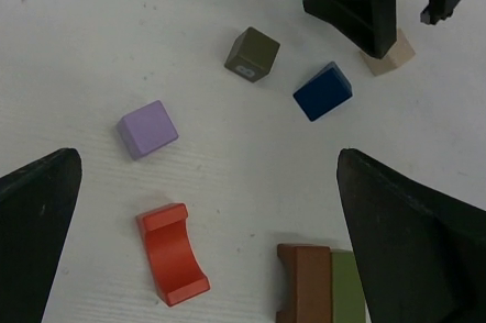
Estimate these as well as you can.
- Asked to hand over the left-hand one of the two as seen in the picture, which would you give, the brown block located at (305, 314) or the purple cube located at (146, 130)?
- The purple cube.
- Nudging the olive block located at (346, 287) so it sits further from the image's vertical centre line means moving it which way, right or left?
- Right.
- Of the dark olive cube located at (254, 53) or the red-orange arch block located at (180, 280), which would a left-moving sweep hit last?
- The red-orange arch block.
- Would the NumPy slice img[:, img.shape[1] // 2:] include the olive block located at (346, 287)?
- Yes.
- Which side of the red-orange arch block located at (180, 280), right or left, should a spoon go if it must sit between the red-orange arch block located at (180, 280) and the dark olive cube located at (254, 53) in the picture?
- Right.
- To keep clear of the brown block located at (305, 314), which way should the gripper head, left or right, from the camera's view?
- Left.
